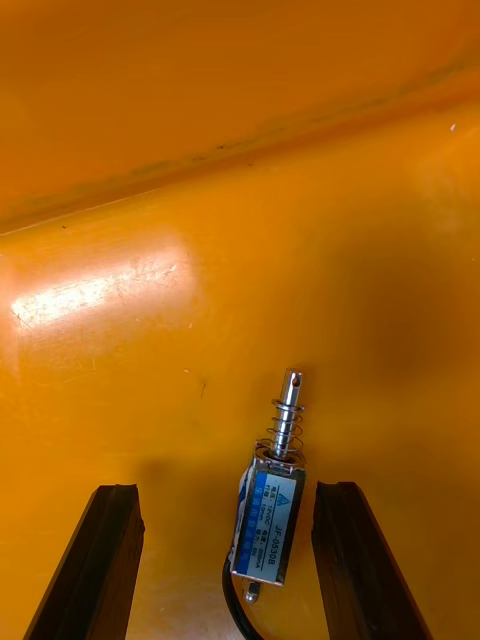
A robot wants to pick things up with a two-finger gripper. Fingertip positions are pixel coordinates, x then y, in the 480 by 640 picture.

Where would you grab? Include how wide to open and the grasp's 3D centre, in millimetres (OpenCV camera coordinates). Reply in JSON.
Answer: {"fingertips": [[210, 446], [339, 480]], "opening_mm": 37, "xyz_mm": [12, 42, 108]}

